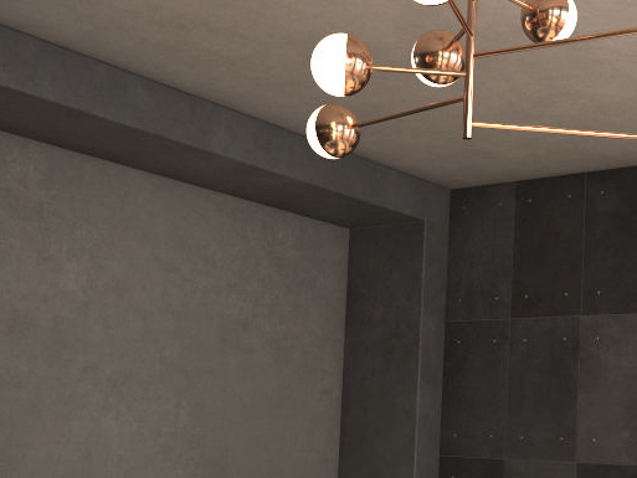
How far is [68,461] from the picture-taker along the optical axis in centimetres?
659

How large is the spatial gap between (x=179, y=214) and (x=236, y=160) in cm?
80

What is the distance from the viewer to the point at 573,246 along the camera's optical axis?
7626 millimetres

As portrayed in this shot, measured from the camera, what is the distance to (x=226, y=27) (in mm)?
5522

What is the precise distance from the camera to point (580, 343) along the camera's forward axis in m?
7.45

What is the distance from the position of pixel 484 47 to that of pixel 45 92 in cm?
223

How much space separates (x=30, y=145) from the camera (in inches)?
261

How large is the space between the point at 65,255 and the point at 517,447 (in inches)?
131

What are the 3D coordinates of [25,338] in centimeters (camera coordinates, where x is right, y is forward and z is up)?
(-167, 647, -58)

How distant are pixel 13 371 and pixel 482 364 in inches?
131

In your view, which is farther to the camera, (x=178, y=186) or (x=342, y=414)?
(x=342, y=414)

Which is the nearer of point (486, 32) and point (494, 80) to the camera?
point (486, 32)

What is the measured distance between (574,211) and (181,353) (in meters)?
2.88

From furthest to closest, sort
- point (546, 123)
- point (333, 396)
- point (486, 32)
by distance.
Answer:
point (333, 396) → point (546, 123) → point (486, 32)

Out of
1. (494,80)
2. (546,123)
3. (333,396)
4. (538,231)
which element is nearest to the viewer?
(494,80)

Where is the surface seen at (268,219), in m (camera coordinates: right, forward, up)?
(-0.35, 8.02, 0.13)

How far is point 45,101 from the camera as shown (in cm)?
588

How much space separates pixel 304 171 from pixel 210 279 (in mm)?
1007

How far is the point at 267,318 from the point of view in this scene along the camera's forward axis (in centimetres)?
792

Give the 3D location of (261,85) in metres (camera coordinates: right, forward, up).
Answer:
(-0.31, 6.33, 0.85)

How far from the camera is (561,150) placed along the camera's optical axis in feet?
23.6

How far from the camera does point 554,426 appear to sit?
7462 millimetres

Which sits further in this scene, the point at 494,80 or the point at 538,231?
the point at 538,231
